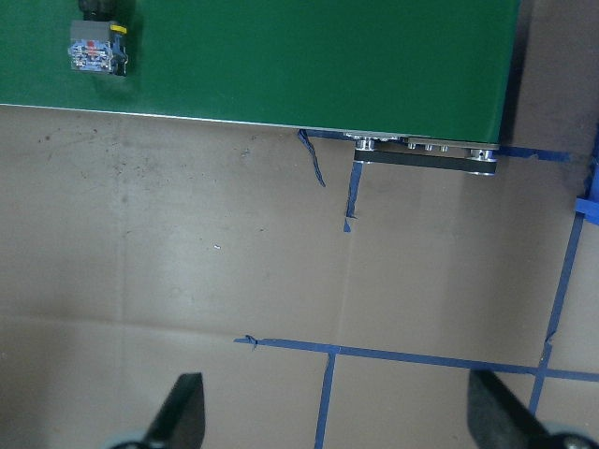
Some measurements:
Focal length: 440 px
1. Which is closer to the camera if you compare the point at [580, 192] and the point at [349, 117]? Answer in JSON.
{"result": "point at [349, 117]"}
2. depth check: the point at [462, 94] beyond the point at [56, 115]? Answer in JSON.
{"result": false}
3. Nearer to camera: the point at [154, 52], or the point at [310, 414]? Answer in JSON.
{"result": "point at [154, 52]"}
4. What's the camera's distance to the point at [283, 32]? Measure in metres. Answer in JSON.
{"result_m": 0.365}
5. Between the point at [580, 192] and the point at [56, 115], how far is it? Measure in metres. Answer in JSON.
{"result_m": 0.551}
